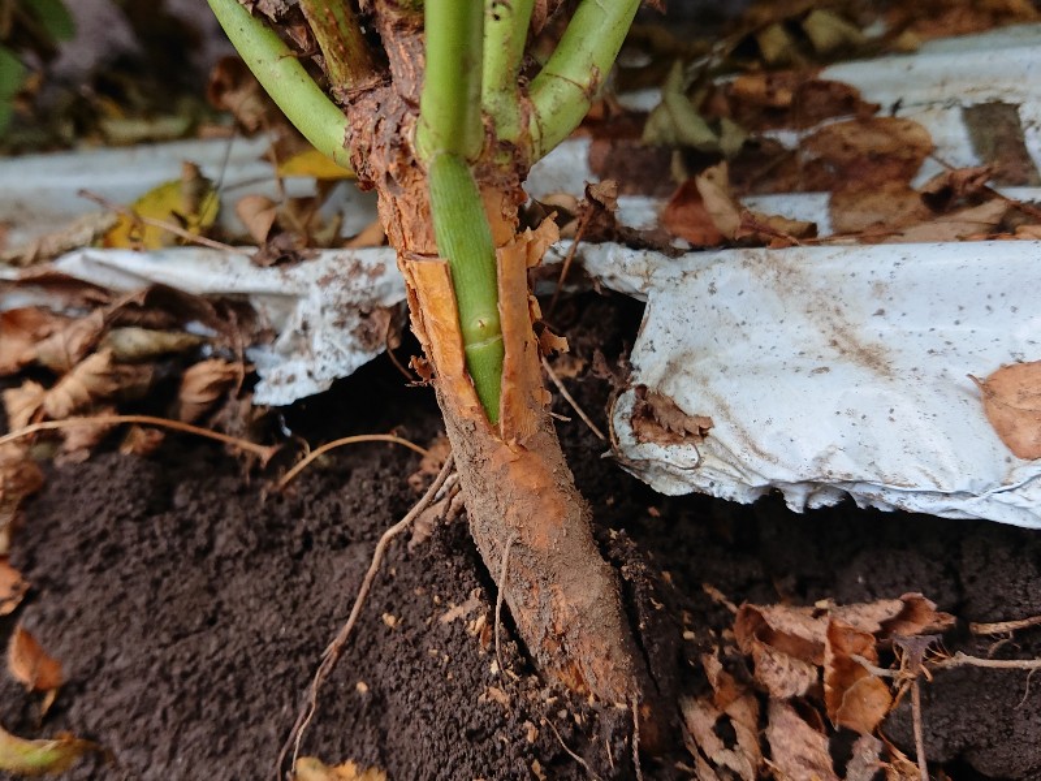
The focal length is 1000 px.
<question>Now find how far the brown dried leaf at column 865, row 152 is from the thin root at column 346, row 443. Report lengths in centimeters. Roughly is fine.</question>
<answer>Approx. 22 centimeters</answer>
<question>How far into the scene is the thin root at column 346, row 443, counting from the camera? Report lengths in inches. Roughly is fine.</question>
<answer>Approx. 14 inches</answer>
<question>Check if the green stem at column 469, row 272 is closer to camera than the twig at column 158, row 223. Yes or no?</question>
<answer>Yes</answer>
